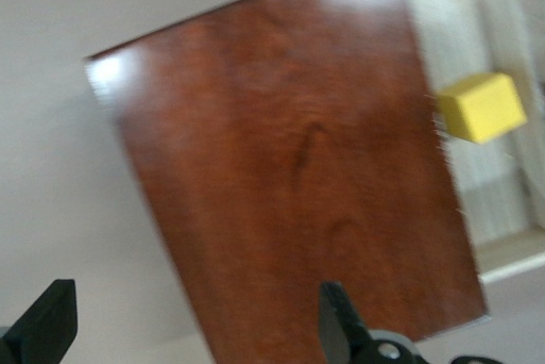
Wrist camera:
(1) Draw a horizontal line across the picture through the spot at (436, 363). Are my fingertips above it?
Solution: Yes.
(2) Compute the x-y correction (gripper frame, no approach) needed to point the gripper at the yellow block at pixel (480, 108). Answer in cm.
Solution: It's 24.8 cm to the right and 7.9 cm up.
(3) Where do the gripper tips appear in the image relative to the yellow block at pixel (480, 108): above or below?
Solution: The gripper tips appear below the yellow block at pixel (480, 108) in the image.
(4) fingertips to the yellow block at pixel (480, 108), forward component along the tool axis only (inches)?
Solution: About 8.7 in, forward only.
